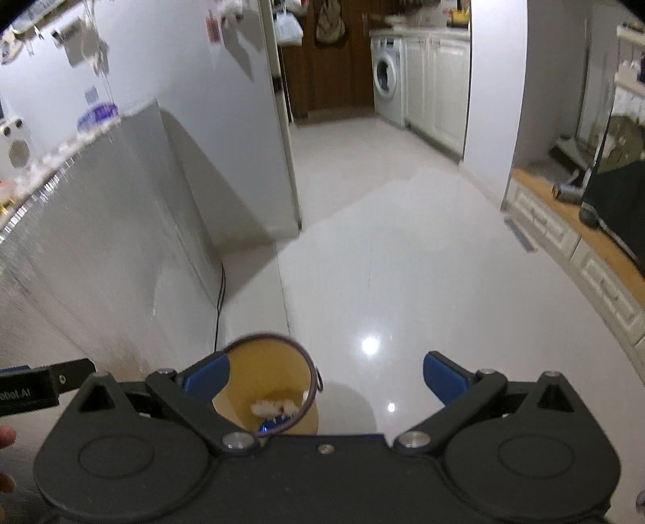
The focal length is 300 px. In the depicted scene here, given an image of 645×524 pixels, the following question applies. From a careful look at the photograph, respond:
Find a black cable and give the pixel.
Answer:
(220, 299)

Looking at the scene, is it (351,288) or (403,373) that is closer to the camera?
(403,373)

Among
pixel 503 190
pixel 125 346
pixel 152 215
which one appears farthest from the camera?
pixel 503 190

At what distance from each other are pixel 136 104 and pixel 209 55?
0.318 meters

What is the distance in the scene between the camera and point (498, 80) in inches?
41.83

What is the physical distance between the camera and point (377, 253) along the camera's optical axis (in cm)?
123.8

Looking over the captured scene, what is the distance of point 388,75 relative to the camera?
7.041ft

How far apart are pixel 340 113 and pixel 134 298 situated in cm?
299.6

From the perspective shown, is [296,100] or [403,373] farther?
[296,100]

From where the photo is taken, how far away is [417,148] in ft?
6.666

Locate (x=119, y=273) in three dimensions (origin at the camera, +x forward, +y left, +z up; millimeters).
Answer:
(483, 410, 13)

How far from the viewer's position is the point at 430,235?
4.237ft

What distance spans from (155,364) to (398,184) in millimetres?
1528

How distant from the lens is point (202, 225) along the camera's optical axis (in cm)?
107.1

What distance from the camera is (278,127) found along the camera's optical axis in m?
1.005

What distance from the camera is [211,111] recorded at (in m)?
0.890

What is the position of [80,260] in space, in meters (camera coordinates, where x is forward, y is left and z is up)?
(0.363, 0.405, 0.032)

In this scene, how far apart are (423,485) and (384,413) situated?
32.17 inches
